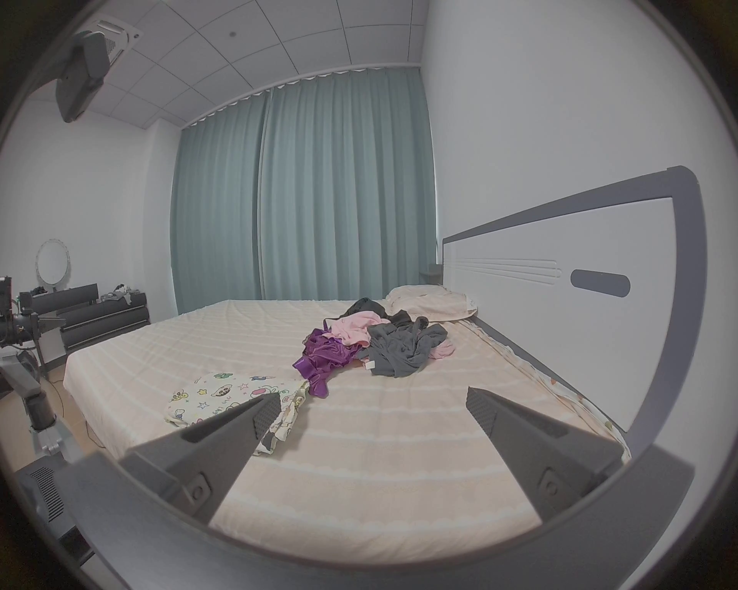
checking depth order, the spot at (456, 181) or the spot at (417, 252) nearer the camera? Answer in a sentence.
Between the spot at (456, 181) and the spot at (417, 252), the one more in the foreground is the spot at (456, 181).
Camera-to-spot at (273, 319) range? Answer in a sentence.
In this image, the depth of the spot at (273, 319) is roughly 106cm.
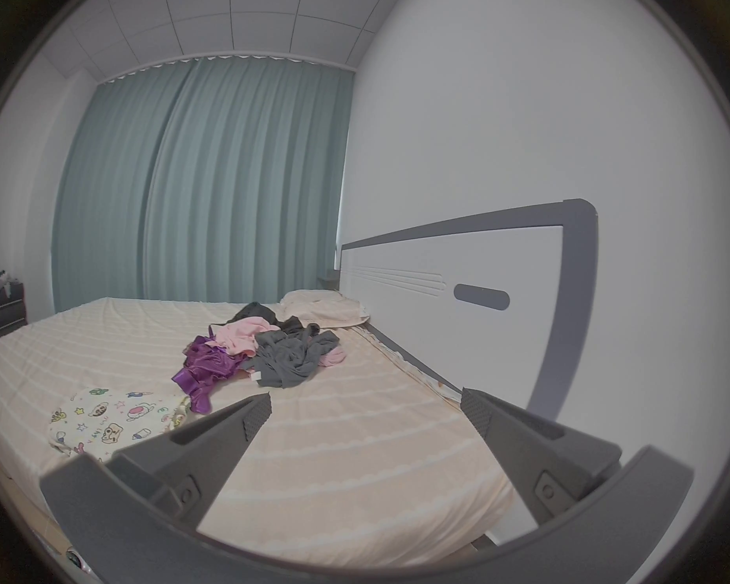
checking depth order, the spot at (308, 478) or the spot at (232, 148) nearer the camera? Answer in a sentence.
Between the spot at (308, 478) and the spot at (232, 148), the one more in the foreground is the spot at (308, 478).
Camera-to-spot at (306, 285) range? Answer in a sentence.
In this image, the depth of the spot at (306, 285) is roughly 184cm.
